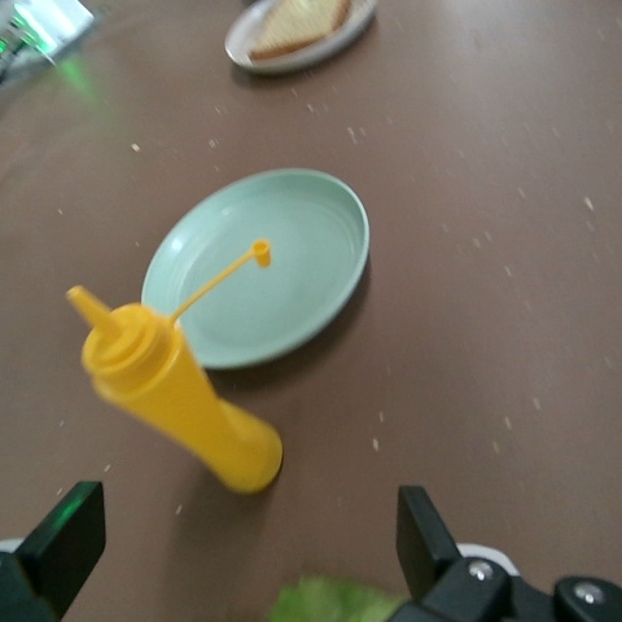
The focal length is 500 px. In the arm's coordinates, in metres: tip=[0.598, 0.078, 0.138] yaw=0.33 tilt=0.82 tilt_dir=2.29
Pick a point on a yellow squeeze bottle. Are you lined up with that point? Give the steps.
Yellow squeeze bottle: at (136, 357)
Going straight down, the gripper lands at: (365, 563)
Error right in the image ≈ -0.046 m
Error up in the image ≈ 0.056 m
Image right, in the arm's axes = (cos(yaw), sin(yaw)) = (cos(0.33), sin(0.33)) = (0.946, 0.324)
Image up, in the arm's axes = (-sin(yaw), cos(yaw)) = (-0.324, 0.946)
Move = error right × image right + error up × image up = -0.046 × (0.946, 0.324) + 0.056 × (-0.324, 0.946) = (-0.062, 0.038) m
Goal = tip + move = (0.598, 0.078) + (-0.062, 0.038) = (0.536, 0.116) m
Distance to move = √((-0.062)² + 0.038²) = 0.073 m
Lined up (within 0.02 m)? 0.073 ≥ 0.02, so no
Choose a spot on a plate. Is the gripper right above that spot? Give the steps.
Plate: at (263, 311)
Going straight down, the gripper lands at: (365, 563)
Error right in the image ≈ -0.060 m
Error up in the image ≈ 0.181 m
Image right, in the arm's axes = (cos(yaw), sin(yaw)) = (cos(0.33), sin(0.33)) = (0.946, 0.324)
Image up, in the arm's axes = (-sin(yaw), cos(yaw)) = (-0.324, 0.946)
Move = error right × image right + error up × image up = -0.060 × (0.946, 0.324) + 0.181 × (-0.324, 0.946) = (-0.115, 0.152) m
Goal = tip + move = (0.598, 0.078) + (-0.115, 0.152) = (0.483, 0.230) m
Distance to move = √((-0.115)² + 0.152²) = 0.191 m
Lined up (within 0.02 m)? 0.191 ≥ 0.02, so no
